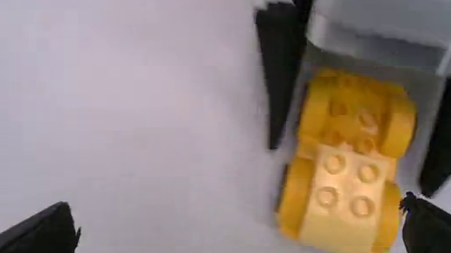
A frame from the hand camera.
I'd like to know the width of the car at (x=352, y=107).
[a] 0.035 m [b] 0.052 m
b
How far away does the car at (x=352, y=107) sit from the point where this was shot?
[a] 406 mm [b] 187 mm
b
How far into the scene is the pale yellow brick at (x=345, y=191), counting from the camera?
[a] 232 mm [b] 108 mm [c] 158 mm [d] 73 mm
c
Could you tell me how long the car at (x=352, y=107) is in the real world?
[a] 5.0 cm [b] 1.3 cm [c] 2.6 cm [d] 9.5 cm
d
